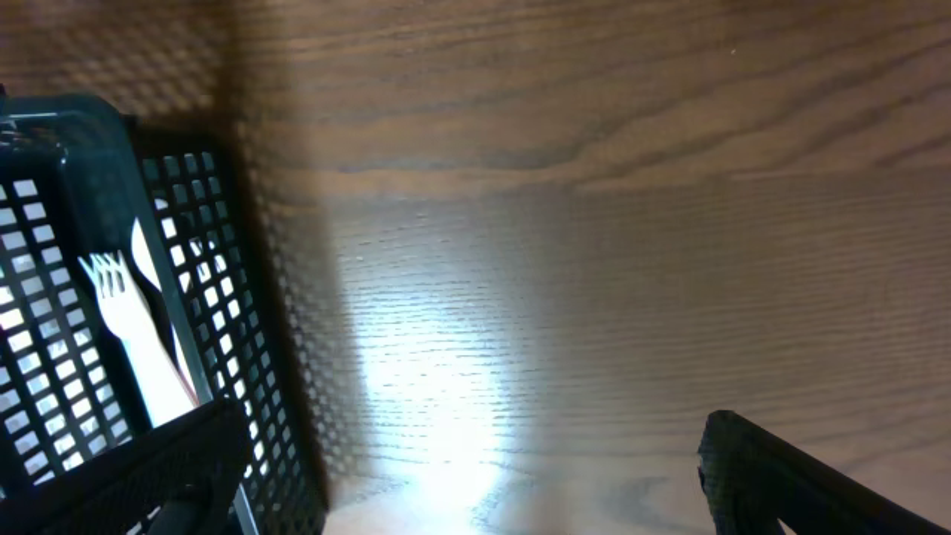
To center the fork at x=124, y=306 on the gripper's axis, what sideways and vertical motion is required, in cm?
19.9 left; 6.3 down
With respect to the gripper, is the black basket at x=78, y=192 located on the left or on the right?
left
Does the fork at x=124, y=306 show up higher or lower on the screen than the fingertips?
higher
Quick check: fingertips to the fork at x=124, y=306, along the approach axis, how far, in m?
0.164
